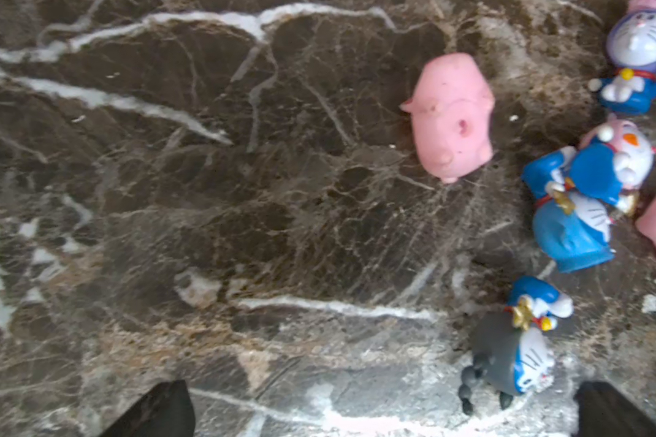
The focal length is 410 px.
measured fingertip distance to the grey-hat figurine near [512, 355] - 3.0in
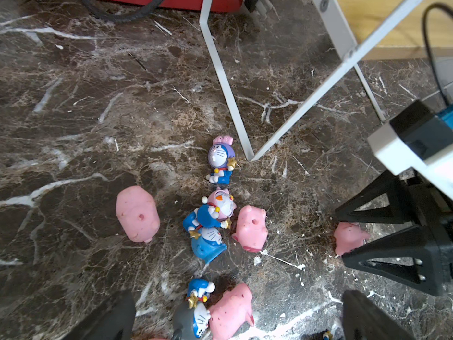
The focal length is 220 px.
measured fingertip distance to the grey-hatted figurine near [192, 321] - 4.0in
